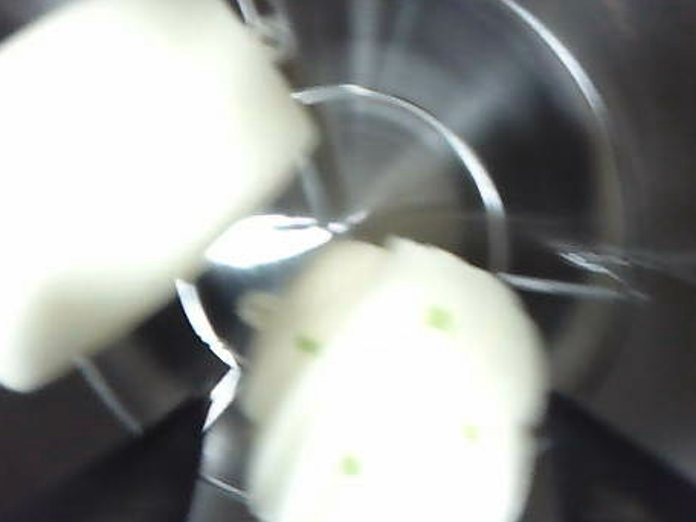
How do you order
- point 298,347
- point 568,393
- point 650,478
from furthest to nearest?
point 568,393, point 298,347, point 650,478

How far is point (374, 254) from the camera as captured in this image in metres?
0.119

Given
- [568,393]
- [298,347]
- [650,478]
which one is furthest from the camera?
[568,393]

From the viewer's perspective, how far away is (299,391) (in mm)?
109

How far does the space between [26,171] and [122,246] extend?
0.049 ft

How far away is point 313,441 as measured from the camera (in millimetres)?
109

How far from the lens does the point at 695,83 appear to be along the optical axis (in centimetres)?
11.9

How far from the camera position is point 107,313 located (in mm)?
99

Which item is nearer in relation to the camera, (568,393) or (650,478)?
(650,478)

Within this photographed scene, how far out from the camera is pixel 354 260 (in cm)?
11.8

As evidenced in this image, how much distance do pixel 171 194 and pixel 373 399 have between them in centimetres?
4.3

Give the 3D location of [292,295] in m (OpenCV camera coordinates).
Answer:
(-0.010, 0.006, 0.123)

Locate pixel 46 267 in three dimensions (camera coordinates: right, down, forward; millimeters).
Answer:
(-40, 1, 93)

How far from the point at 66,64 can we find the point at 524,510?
12.2 cm

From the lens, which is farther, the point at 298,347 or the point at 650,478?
the point at 298,347

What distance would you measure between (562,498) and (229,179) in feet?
0.241

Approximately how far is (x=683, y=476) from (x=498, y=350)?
0.114 ft

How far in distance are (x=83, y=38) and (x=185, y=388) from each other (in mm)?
91

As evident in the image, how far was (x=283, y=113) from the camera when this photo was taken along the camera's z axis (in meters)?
0.104

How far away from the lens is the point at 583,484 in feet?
0.336

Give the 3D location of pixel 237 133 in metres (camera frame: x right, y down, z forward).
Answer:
(-0.016, -0.018, 0.098)

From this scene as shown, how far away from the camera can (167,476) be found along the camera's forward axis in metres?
0.104

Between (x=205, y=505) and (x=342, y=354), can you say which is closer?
(x=342, y=354)
